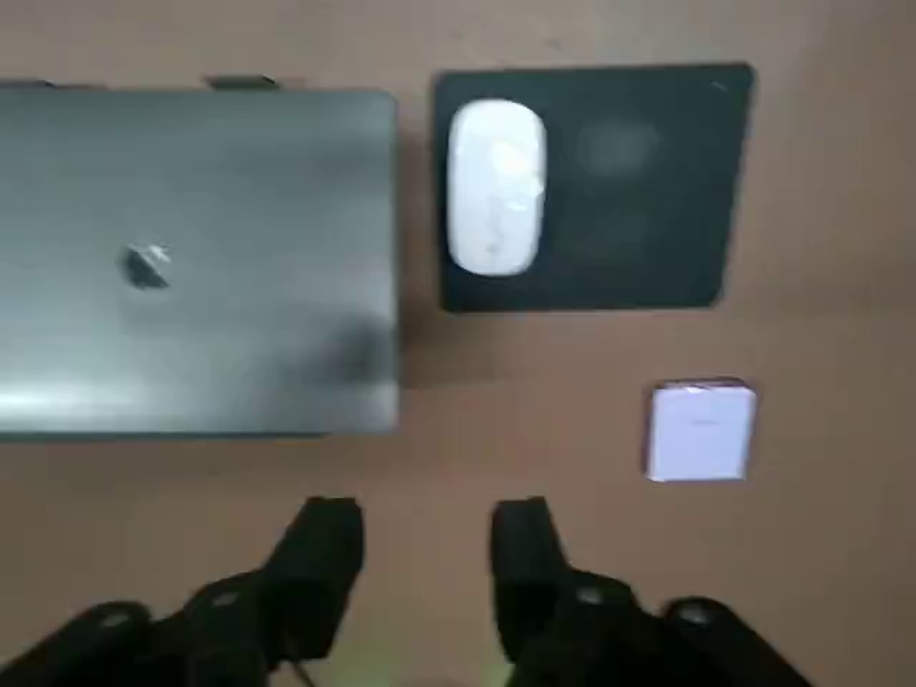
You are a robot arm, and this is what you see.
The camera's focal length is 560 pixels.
Ignore everything else; how wide is the phone at pixel 697,430? No need to be exact. Answer: roughly 8 cm
What's the camera depth reading for the phone at pixel 697,430? No need to be exact. Answer: roughly 43 cm
Roughly how far is the phone at pixel 697,430 from the table at pixel 543,387 in the actual scene? No need to be exact. Answer: roughly 13 cm
